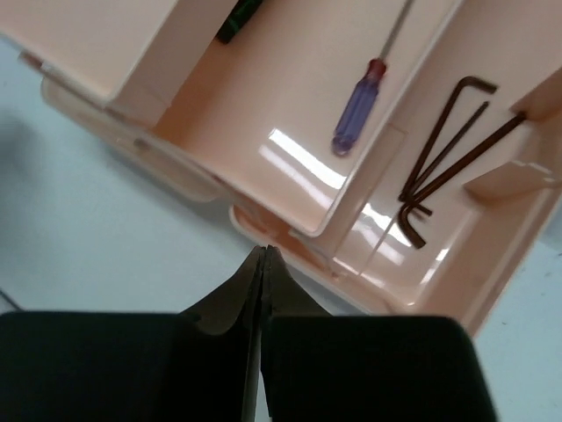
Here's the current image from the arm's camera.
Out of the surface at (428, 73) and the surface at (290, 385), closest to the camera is the surface at (290, 385).
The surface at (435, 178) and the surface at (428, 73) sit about 12 cm from each other.
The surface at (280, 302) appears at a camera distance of 9 cm.
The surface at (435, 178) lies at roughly 36 cm from the camera.
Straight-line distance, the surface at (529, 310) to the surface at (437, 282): 9 cm.
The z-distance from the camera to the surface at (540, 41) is 37 cm.
